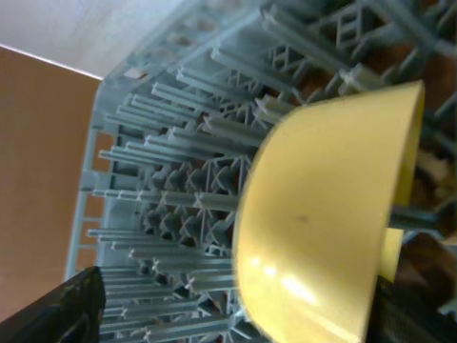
### The small yellow bowl seen at column 323, row 210, left of the hand or right of it?
right

### quick one: wrist camera frame, up or down for the fingers to point at the small yellow bowl seen at column 323, row 210
up

